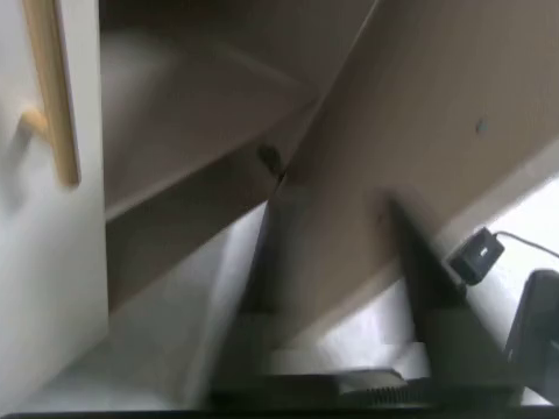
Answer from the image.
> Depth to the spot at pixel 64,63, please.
approx. 6.9 in
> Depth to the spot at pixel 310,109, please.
approx. 24.3 in
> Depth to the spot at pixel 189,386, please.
approx. 26.9 in
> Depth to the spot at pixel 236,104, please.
approx. 20.8 in
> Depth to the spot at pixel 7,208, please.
approx. 9.7 in
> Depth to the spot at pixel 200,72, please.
approx. 21.1 in
